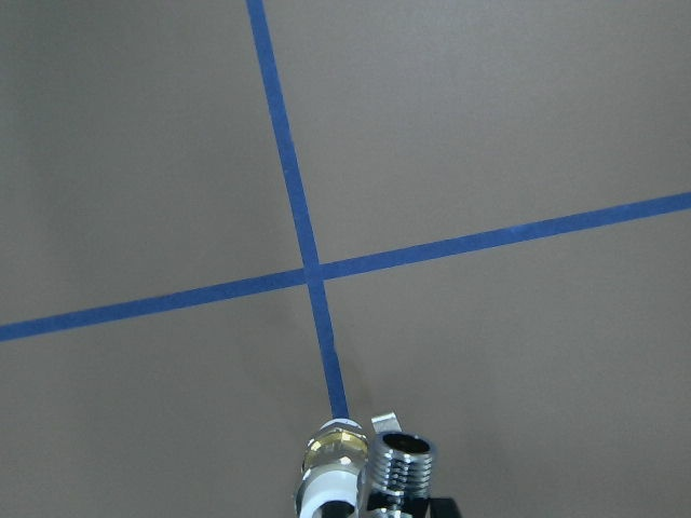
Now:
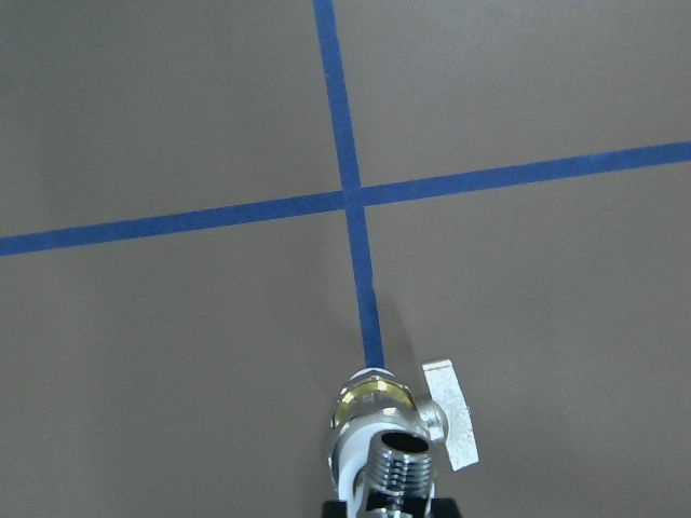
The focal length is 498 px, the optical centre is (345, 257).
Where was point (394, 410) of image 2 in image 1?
[349, 460]
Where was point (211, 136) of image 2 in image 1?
[188, 227]
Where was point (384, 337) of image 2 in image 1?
[347, 391]
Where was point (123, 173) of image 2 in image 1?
[114, 262]
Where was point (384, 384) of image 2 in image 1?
[346, 435]
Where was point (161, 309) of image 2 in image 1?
[153, 378]
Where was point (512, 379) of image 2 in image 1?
[458, 421]
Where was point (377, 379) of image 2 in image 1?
[339, 430]
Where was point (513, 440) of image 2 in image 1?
[463, 475]
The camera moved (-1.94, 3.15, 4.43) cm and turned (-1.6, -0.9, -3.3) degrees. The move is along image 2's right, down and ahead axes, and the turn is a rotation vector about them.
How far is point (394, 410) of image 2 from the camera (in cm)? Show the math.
Match in image 1: (349, 460)
Lens distortion: small
Without the rotation = (349, 460) rotated by (1.6, 0.9, 3.3) degrees = (346, 444)
Shift in x = 346 - 394 = -48 px
Pixels from centre = 346 - 345 = 1 px
Depth = (focal length * move right - pixels from centre * move ahead) / shift = (498 * (-1.94) - 1 * 4.43) / (-48) = (-966.12 - 4.43) / (-48) = -970.55 / (-48) = 20.2 cm
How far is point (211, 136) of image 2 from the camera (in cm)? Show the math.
Match in image 1: (188, 227)
Lens distortion: small
Without the rotation = (188, 227) rotated by (1.6, 0.9, 3.3) degrees = (199, 204)
Shift in y = 204 - 136 = 68 px
Pixels from centre = 204 - 257 = -53 px
Depth = (focal length * move down - pixels from centre * move ahead) / shift = (498 * 3.15 - (-53) * 4.43) / 68 = (1568.7 - (-234.79)) / 68 = 1803.49 / 68 = 26.5 cm
